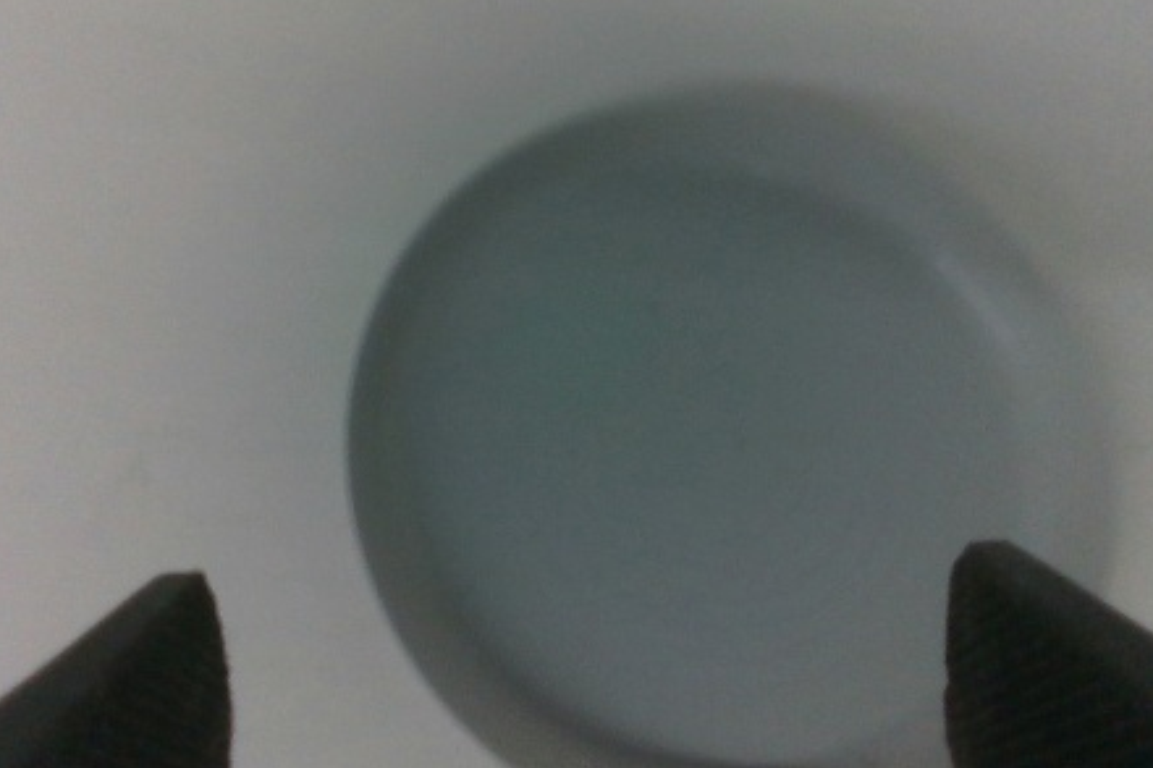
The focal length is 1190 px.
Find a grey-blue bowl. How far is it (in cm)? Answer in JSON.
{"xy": [703, 433], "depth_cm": 29.9}
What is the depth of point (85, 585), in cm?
27.2
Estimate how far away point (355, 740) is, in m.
0.266
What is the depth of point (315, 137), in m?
0.314
